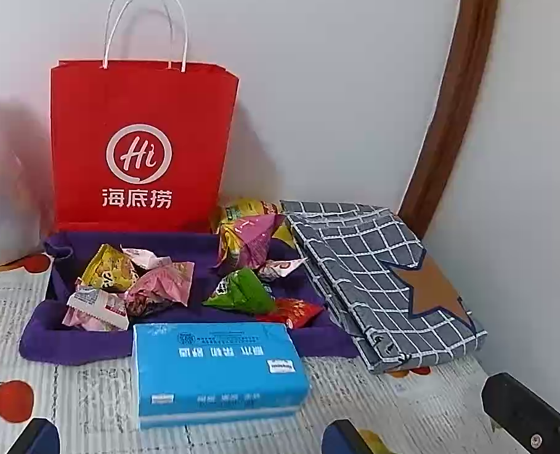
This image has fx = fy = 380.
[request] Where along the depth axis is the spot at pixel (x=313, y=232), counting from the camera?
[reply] I'd say 23 in.
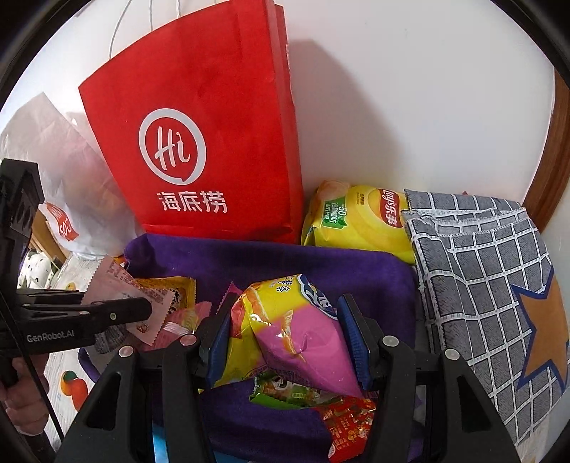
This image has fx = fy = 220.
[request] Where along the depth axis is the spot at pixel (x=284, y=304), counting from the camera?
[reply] I'd say 4 in.
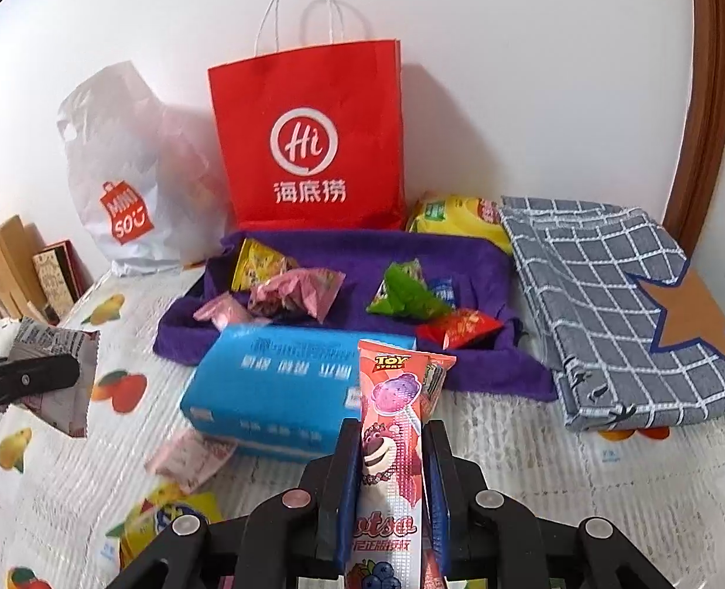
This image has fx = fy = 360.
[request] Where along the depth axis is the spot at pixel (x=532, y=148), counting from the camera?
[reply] I'd say 18 in.
